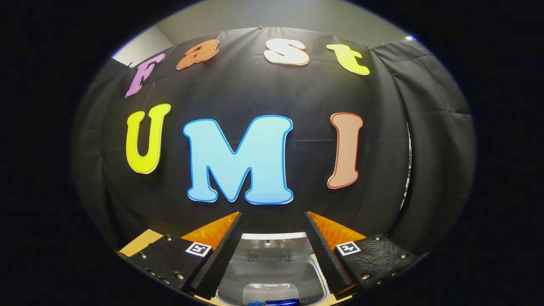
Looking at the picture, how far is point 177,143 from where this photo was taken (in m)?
0.36

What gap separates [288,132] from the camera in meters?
0.38

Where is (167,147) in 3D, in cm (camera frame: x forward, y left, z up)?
(35.8, 36.6, 3.8)

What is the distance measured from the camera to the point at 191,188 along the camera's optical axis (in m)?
0.37

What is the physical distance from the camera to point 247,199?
38.2 cm

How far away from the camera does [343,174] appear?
42.3cm

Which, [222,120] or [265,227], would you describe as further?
[265,227]

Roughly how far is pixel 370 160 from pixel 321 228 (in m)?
0.48

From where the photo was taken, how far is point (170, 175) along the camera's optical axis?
0.37 m

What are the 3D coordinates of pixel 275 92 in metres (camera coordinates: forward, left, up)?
(0.376, -0.007, 0.232)

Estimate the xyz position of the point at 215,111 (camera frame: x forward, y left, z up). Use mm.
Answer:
(366, 177, 158)

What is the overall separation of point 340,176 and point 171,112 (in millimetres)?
654

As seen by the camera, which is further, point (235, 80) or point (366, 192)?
point (366, 192)

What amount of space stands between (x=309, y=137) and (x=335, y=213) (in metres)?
0.36

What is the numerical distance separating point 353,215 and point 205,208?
599mm

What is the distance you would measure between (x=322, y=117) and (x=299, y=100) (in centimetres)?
9.4

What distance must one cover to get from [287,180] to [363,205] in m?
0.40

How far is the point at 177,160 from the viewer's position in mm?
366

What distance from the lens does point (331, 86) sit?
0.39m

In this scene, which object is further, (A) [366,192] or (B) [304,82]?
(A) [366,192]

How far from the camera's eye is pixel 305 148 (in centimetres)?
38.9
